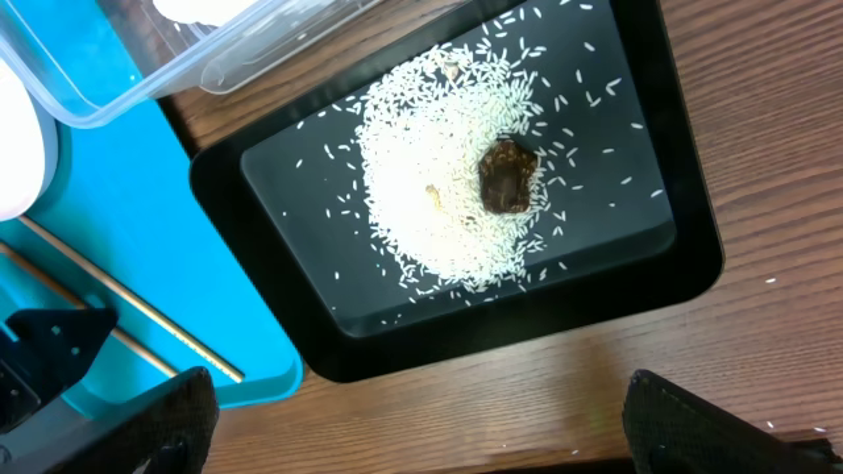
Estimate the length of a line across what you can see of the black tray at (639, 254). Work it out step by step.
Physical size ≈ 20.0 cm
Opposite edges: (410, 34), (489, 348)
Size in pixels = √((489 − 410)² + (348 − 34)²) = 324 px
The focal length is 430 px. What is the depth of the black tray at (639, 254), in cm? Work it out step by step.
Distance from the camera = focal length × physical size ÷ size in pixels = 430 × 20.0 ÷ 324 = 26.5 cm
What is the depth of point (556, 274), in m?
0.283
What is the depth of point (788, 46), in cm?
20.8
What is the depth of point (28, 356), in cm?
30.5
